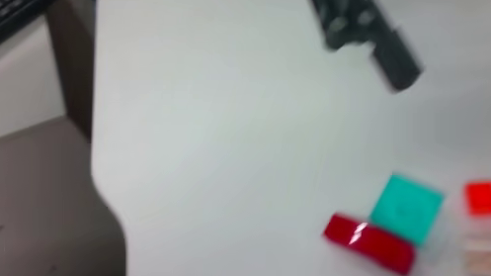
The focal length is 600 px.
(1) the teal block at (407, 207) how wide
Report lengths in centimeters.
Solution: Around 3.1 centimeters
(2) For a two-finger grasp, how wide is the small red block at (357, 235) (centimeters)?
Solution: Around 1.7 centimeters
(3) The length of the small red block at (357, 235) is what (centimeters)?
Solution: Around 4.9 centimeters
